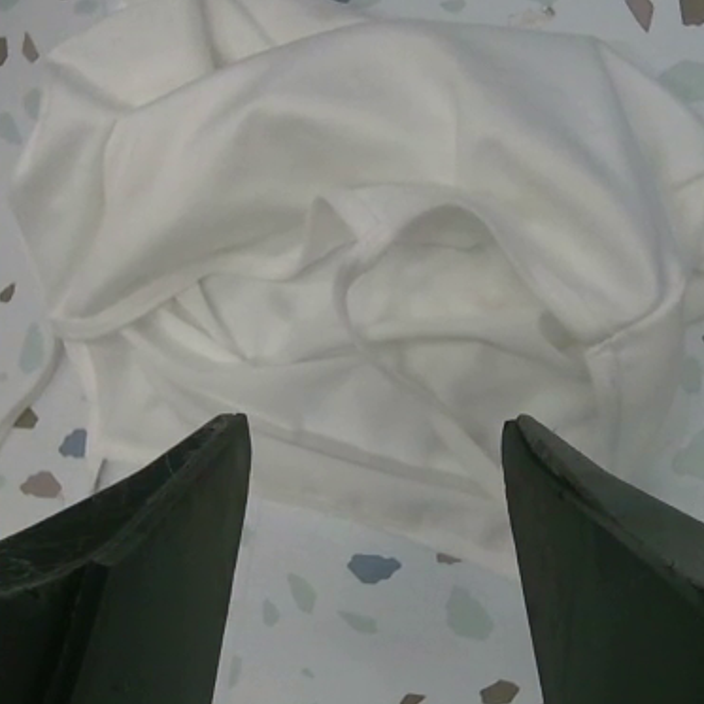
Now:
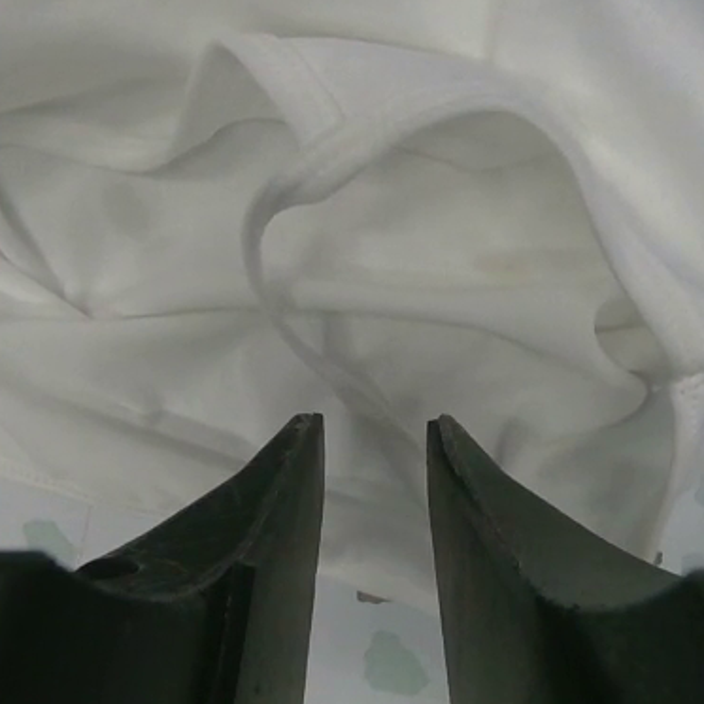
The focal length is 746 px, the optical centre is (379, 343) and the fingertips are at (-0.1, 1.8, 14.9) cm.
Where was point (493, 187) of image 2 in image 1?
[480, 258]
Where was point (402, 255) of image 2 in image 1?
[433, 304]
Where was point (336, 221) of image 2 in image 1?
[397, 291]
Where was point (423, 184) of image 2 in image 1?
[442, 261]
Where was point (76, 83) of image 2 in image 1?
[249, 231]
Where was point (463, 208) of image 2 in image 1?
[465, 273]
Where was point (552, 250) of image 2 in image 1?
[516, 289]
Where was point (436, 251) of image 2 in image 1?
[452, 300]
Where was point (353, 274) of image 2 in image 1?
[406, 318]
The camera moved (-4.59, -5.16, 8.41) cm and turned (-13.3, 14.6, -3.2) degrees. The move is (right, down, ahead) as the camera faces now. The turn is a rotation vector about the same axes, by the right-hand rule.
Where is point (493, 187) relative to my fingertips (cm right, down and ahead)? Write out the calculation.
In image 1: (480, 258)
Lens distortion: small
With the camera's turn undone = (480, 258) rotated by (13.3, -14.6, 3.2) degrees = (298, 75)
Parallax in x = 298 - 493 = -195 px
Pixels from centre = 298 - 379 = -81 px
Depth = (focal length × move right - pixels from centre × move ahead) / parallax = (746 × (-4.59) - (-81) × 8.41) / (-195) = (-3424.14 - (-681.21)) / (-195) = -2742.93 / (-195) = 14.1 cm
Right of the camera = (x - centre x) × depth / focal length = (493 - 379) × 14.1 / 746 = 2.2 cm
Down from the camera = (y - centre y) × depth / focal length = (187 - 343) × 14.1 / 746 = -2.9 cm
From the fingertips = (right, down, depth) - fingertips = (2.2, -2.9, 14.1) - (-0.1, 1.8, 14.9) = (2.3, -4.7, -0.8) cm
Would closing now pinch that exact spot? no
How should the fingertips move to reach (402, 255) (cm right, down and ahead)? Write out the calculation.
In image 1: (433, 304)
Lens distortion: small
With the camera's turn undone = (433, 304) rotated by (13.3, -14.6, 3.2) degrees = (246, 120)
Parallax in x = 246 - 402 = -156 px
Pixels from centre = 246 - 379 = -133 px
Depth = (focal length × move right - pixels from centre × move ahead) / parallax = (746 × (-4.59) - (-133) × 8.41) / (-156) = (-3424.14 - (-1118.53)) / (-156) = -2305.61 / (-156) = 14.8 cm
Right of the camera = (x - centre x) × depth / focal length = (402 - 379) × 14.8 / 746 = 0.5 cm
Down from the camera = (y - centre y) × depth / focal length = (255 - 343) × 14.8 / 746 = -1.7 cm
From the fingertips = (right, down, depth) - fingertips = (0.5, -1.7, 14.8) - (-0.1, 1.8, 14.9) = (0.6, -3.5, -0.1) cm
Would closing now pinch that exact spot? no
